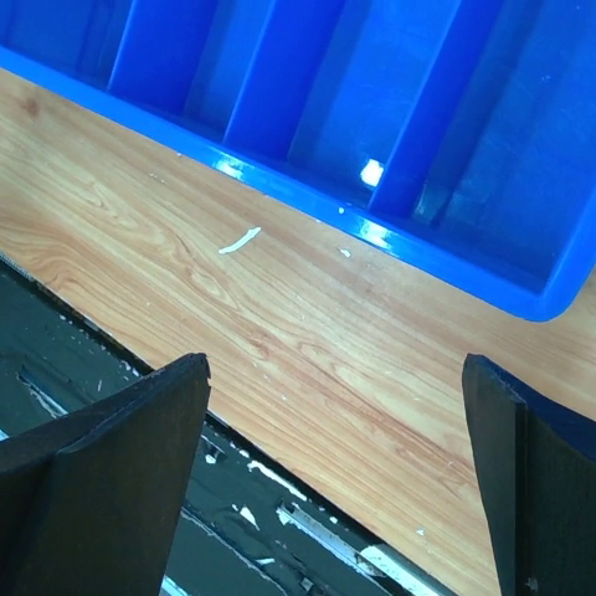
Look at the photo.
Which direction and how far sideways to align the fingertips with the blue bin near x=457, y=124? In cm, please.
Right: 5.8 centimetres.
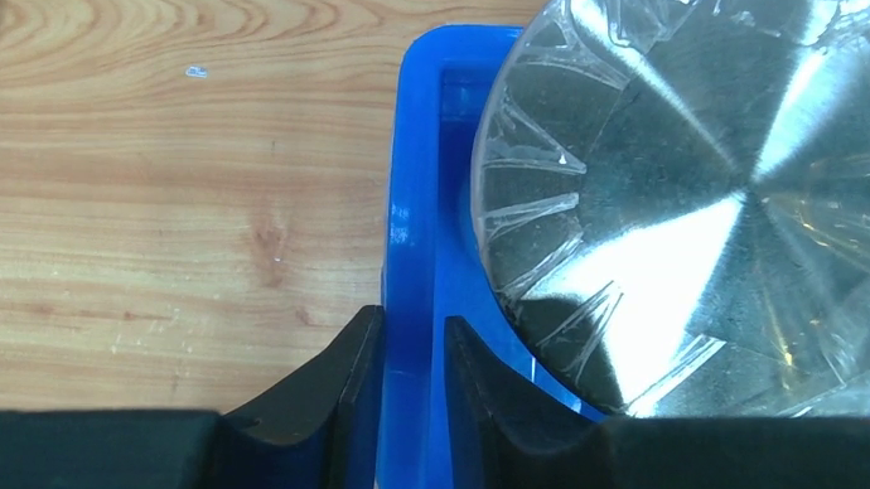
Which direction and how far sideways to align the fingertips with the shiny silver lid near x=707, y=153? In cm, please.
Right: 5.5 centimetres.
